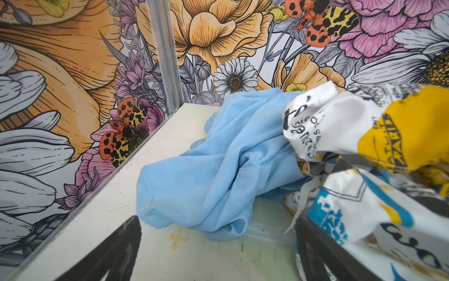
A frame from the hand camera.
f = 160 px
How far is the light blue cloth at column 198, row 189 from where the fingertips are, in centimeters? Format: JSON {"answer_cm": 13}
